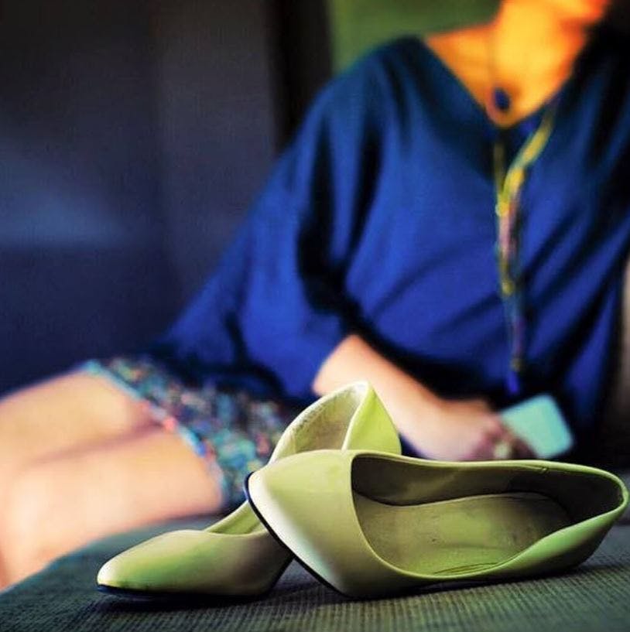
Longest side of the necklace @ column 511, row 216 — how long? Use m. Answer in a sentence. Based on the photo, the length of the necklace @ column 511, row 216 is estimated at 0.42 metres.
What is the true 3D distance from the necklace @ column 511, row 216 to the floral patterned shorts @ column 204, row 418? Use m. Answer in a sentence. The distance from the necklace @ column 511, row 216 to the floral patterned shorts @ column 204, row 418 is 0.43 metres.
